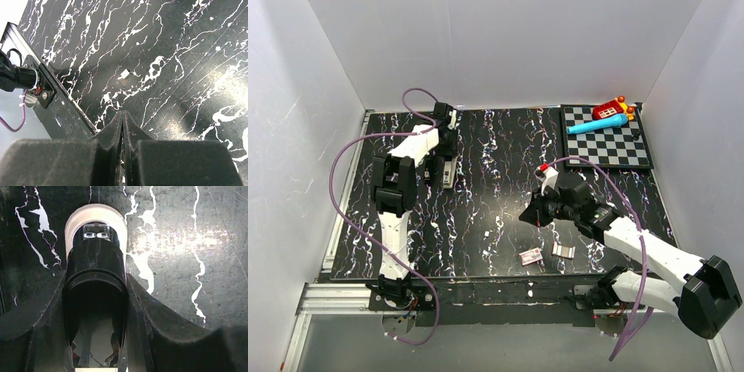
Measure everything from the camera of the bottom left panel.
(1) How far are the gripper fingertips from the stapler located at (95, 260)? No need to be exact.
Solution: ~3 cm
